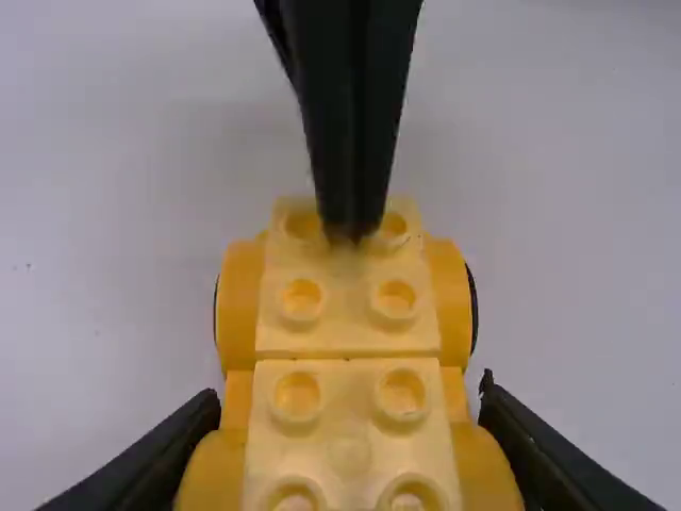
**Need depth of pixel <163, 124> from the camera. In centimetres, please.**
Its depth is about 18.1 centimetres.

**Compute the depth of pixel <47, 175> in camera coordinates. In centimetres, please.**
Estimated at 16.0 centimetres.

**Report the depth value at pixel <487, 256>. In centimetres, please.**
Maybe 13.8 centimetres.

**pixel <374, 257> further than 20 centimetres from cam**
nope

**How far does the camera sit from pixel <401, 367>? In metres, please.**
0.065 metres from the camera.

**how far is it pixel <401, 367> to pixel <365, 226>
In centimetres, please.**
Somewhere around 2.4 centimetres.

